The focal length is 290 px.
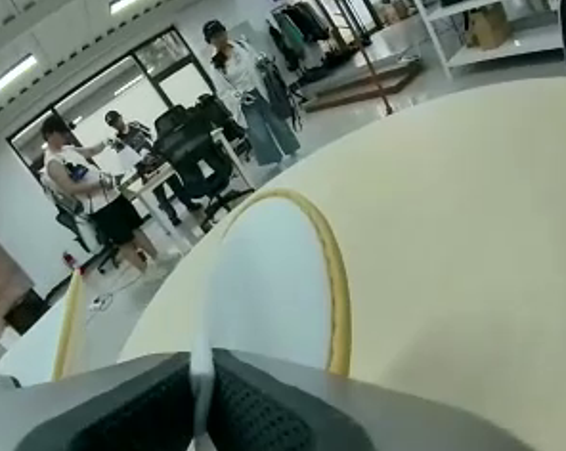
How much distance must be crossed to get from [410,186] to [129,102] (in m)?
4.968

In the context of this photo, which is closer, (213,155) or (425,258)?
(425,258)

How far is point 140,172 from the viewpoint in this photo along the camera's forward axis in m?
2.428

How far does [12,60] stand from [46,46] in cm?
54.3

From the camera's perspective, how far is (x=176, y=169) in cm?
239.0

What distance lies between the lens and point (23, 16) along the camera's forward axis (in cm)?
167.7

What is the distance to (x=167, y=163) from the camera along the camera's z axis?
248.4 centimetres

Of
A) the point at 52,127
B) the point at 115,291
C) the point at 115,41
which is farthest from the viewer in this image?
the point at 115,41

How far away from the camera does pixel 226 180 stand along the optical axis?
2.553m

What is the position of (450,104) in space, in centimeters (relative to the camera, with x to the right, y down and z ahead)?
(39.5, -26.6, 62.8)

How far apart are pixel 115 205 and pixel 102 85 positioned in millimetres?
3048

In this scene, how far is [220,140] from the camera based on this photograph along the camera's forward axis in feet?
8.617

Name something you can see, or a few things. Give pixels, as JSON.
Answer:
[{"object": "table", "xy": [551, 262]}]

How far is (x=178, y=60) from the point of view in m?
4.296

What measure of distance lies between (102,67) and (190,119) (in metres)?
3.093

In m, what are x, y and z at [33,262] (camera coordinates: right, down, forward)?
(-4.092, 0.704, 3.676)

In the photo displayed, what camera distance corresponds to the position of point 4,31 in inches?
63.26

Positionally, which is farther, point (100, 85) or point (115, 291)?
point (100, 85)
